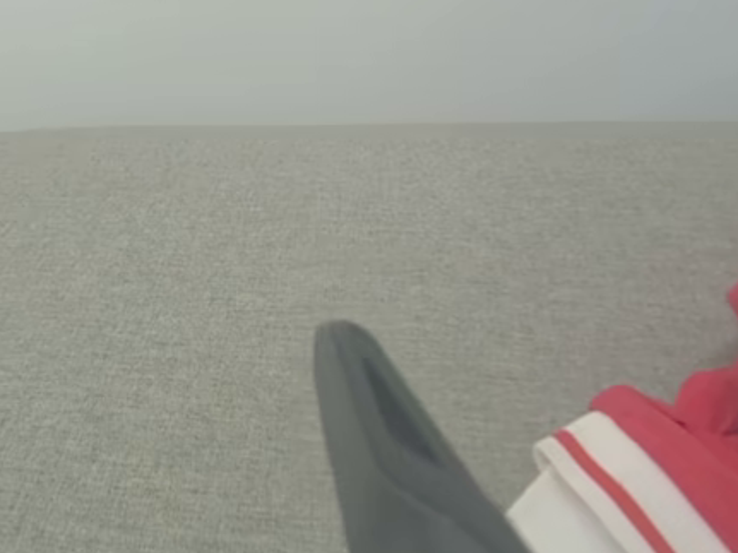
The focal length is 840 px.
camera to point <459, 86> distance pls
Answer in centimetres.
Somewhere near 66cm.

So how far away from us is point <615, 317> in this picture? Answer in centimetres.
Maybe 31cm.

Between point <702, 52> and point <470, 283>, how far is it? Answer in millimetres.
Around 406mm, point to point.

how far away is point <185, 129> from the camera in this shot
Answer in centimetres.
Point <185, 129> sits about 48cm away.

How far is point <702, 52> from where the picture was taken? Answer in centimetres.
The camera is 65cm from point <702, 52>.

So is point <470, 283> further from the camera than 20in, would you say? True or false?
False.

